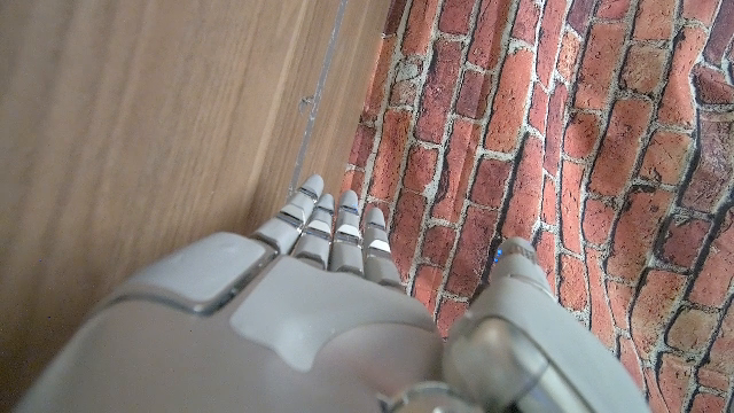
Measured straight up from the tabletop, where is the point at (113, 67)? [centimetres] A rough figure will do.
Its height is 0 cm.
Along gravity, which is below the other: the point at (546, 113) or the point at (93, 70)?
The point at (93, 70) is lower.
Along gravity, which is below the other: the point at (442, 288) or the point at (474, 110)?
The point at (474, 110) is lower.
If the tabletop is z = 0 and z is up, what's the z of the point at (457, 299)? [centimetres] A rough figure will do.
It's 30 cm up.
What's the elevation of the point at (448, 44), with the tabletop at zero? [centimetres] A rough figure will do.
Its height is 14 cm.
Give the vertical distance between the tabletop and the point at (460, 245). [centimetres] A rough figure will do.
Its height is 26 cm.
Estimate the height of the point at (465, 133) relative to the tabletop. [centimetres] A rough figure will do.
It's 21 cm up.
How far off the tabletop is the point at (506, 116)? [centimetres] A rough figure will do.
Its height is 28 cm.
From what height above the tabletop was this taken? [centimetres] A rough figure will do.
It's 10 cm up.
